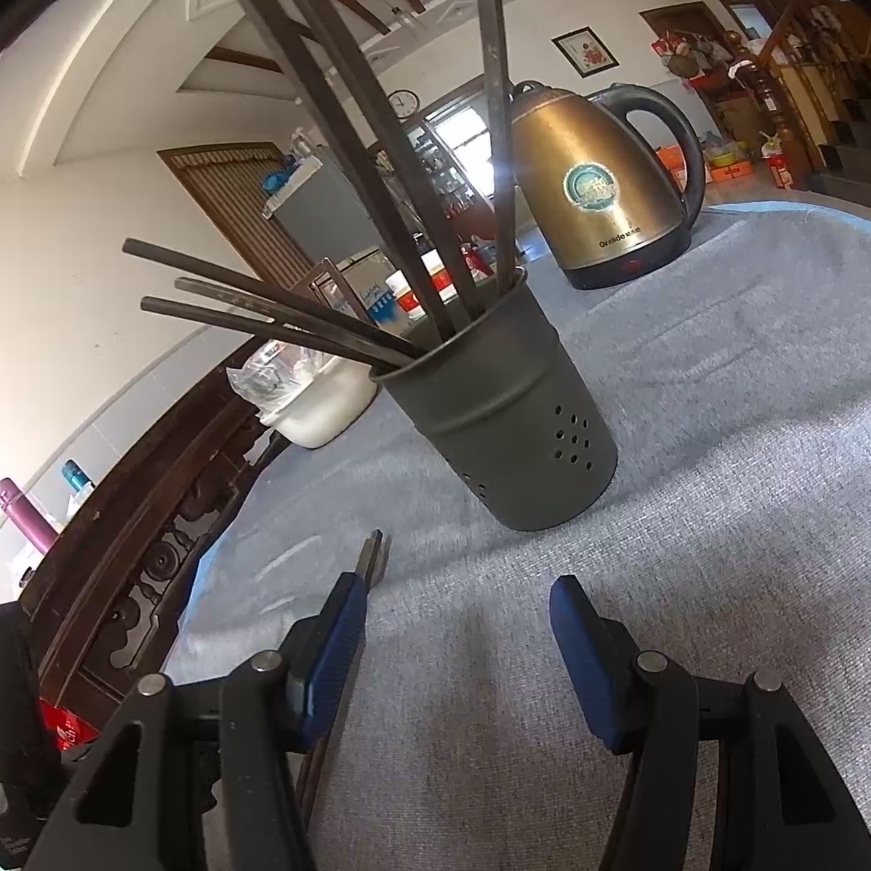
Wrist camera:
How wide is the grey holder cup at pixel (499,397) from the gripper's point of view (centimetres)? Answer in JSON.
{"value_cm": 6.8}
which of the kettle at pixel (611,213) and the grey holder cup at pixel (499,397) does the camera see from farther away
Answer in JSON.
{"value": "kettle"}
Camera-to-plain grey cloth at pixel (786,388) range (centimetres)? Answer in JSON.
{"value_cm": 14.6}
how far is it the plain grey cloth at pixel (786,388) to the grey holder cup at pixel (499,397)
Answer in centimetres. Answer in JSON.
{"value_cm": 14.3}
